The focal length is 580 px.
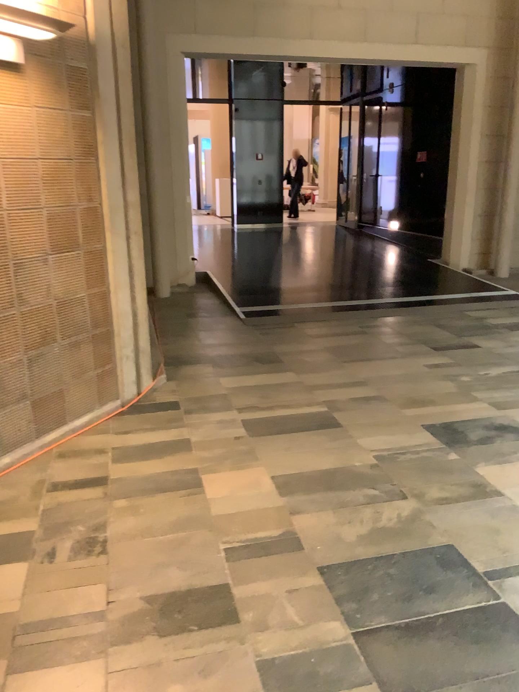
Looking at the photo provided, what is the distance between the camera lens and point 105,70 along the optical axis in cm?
333

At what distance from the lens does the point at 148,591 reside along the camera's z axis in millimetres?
2139

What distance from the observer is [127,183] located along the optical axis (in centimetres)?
368

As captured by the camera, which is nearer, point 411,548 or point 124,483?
point 411,548

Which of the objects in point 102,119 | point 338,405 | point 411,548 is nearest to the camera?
point 411,548

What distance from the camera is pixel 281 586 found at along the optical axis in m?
2.15

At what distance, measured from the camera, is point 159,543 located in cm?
242

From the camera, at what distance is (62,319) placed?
10.8ft

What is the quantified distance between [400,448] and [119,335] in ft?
6.32

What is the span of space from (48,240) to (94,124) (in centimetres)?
79

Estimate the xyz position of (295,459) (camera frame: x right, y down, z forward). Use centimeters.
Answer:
(18, 63, 312)

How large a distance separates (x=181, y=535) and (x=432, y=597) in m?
1.04

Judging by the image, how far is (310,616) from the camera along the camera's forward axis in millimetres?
2004

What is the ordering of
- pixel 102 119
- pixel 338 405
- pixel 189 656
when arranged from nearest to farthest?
pixel 189 656
pixel 102 119
pixel 338 405

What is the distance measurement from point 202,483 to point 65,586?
34.0 inches

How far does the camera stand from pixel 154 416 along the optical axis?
3684 mm

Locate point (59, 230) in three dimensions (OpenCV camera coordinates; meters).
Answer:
(-1.11, -0.63, 3.18)

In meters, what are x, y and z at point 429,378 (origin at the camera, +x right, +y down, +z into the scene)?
(1.26, 0.26, 4.30)

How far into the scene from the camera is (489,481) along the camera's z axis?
2852mm

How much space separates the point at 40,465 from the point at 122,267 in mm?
1346

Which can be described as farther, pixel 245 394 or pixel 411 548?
pixel 245 394

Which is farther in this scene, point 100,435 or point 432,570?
point 100,435

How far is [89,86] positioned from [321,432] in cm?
242
